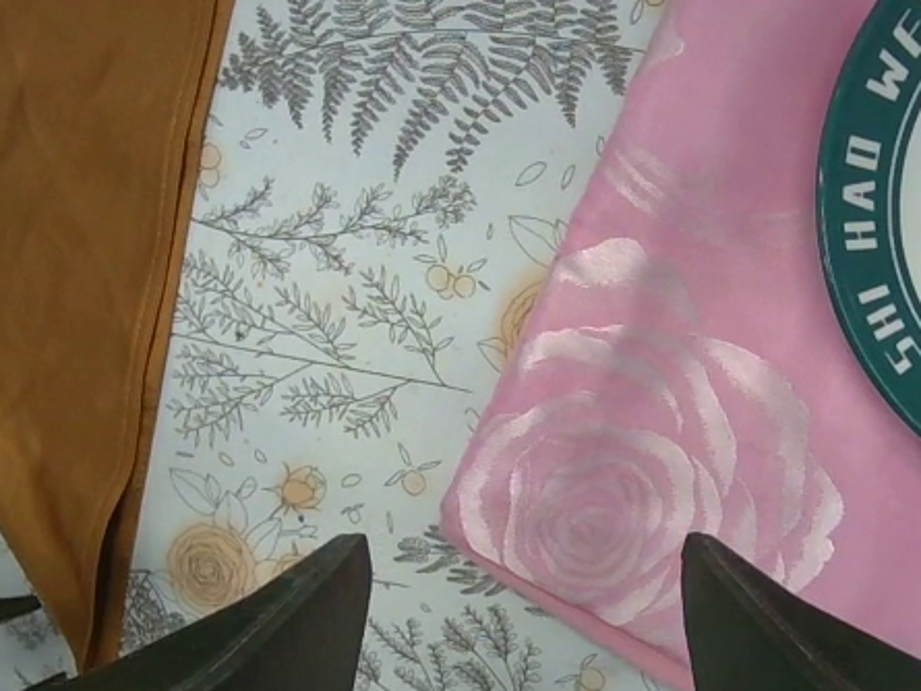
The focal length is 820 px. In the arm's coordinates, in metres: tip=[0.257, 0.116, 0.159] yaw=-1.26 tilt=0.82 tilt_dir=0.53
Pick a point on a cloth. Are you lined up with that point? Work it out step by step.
Cloth: at (44, 71)
Spot straight below the gripper: (615, 475)
Error right in the picture ~ -0.232 m
Error up in the picture ~ 0.157 m
Picture right, in the arm's axes = (cos(yaw), sin(yaw)) = (cos(-1.26), sin(-1.26)) = (0.306, -0.952)
Picture up, in the arm's axes = (-sin(yaw), cos(yaw)) = (0.952, 0.306)
Move = error right * picture right + error up * picture up = -0.232 * (0.306, -0.952) + 0.157 * (0.952, 0.306) = (0.078, 0.269) m
Target = tip + move = (0.257, 0.116) + (0.078, 0.269) = (0.335, 0.385) m
Length of the move = sqrt(0.078**2 + 0.269**2) = 0.280 m
Lined up (within 0.02 m)? 0.280 >= 0.02, so no
